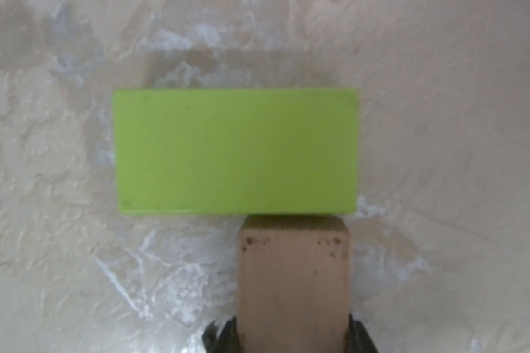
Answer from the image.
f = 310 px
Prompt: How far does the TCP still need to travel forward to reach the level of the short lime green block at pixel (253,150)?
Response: 0.3 inches.

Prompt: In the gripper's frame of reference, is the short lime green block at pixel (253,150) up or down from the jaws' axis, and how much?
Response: 2.2 inches up.

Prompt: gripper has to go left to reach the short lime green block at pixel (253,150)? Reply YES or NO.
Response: YES.

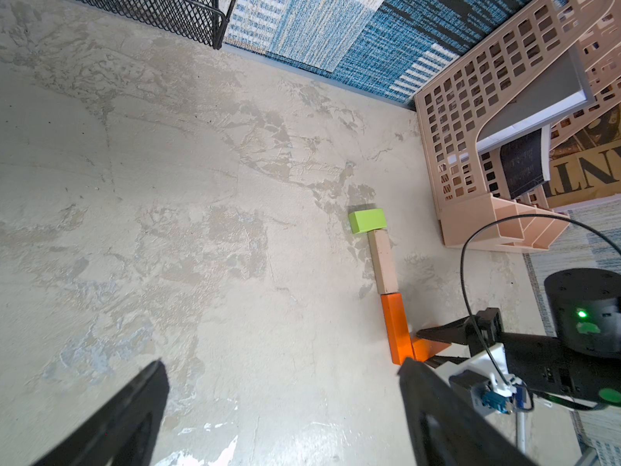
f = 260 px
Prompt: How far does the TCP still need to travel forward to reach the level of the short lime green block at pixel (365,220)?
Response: 11.3 inches.

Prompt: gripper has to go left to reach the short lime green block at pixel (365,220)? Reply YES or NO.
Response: NO.

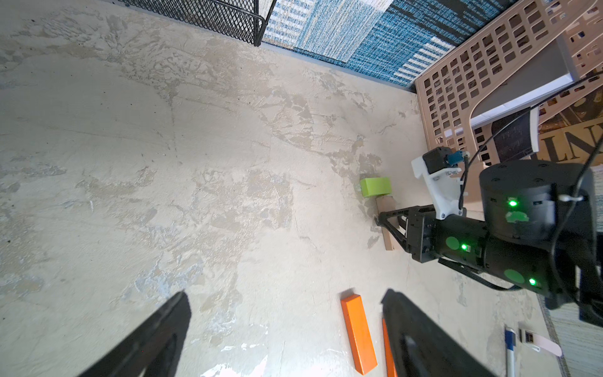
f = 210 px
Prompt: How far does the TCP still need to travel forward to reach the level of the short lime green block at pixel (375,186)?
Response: 10.8 inches.

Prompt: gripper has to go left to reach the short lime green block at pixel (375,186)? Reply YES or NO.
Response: NO.

